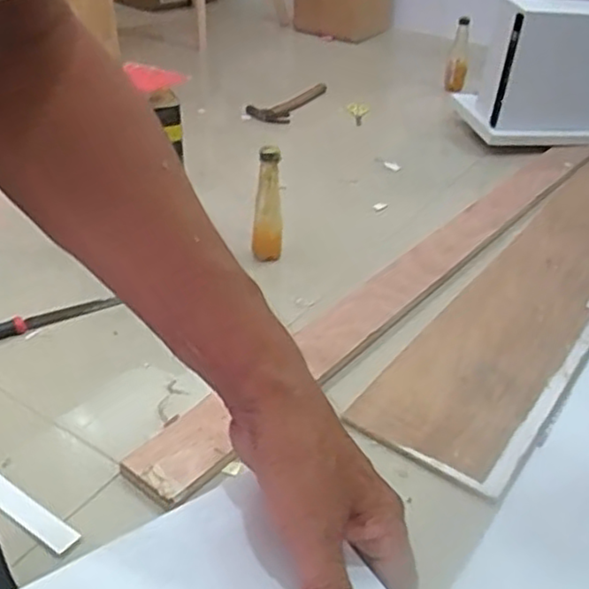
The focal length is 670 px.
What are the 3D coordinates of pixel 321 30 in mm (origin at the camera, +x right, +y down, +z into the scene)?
(91, -889, 2240)

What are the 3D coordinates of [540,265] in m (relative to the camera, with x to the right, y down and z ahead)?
(0.425, -0.050, 1.138)

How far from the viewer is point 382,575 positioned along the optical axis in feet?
1.144

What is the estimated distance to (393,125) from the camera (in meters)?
1.995

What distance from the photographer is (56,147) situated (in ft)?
1.070

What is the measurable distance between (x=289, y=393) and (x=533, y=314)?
76.0cm

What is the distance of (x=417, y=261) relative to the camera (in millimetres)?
1160

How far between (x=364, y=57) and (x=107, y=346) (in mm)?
1526

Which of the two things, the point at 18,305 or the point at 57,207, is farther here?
the point at 18,305

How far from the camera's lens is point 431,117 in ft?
6.094

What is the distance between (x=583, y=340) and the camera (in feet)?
3.125

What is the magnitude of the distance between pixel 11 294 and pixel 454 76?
1.297 meters

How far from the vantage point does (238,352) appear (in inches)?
13.11

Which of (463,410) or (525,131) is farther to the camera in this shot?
(525,131)

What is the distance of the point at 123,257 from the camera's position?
1.106 ft

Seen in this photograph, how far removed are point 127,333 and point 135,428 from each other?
12.9 cm

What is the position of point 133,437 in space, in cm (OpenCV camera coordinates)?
(-21.4, 19.1, 91.9)

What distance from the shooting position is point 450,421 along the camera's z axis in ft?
2.641

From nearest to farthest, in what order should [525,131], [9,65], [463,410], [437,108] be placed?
[9,65] < [463,410] < [525,131] < [437,108]

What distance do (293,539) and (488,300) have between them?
2.522 feet

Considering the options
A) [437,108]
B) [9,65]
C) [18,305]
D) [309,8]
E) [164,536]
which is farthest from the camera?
[309,8]

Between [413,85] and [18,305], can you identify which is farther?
[413,85]

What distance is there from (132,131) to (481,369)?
67.1cm
